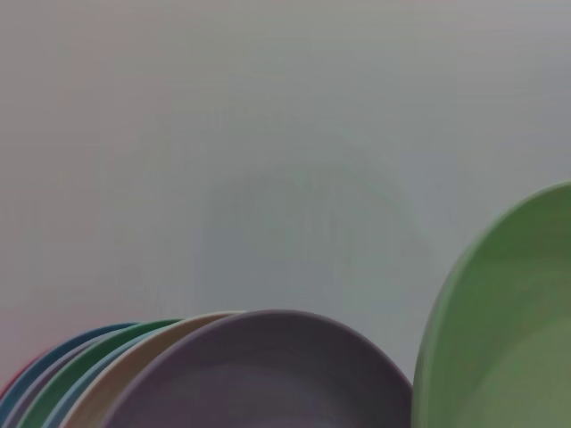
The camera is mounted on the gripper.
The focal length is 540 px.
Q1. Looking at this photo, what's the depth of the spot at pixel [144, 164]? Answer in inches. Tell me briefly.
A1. That's 14.7 inches.

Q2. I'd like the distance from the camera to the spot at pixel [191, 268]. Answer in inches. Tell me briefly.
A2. 14.7 inches, roughly.

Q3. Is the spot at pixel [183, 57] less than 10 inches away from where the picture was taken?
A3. no

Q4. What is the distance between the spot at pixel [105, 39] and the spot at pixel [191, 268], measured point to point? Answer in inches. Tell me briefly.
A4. The distance is about 6.6 inches.

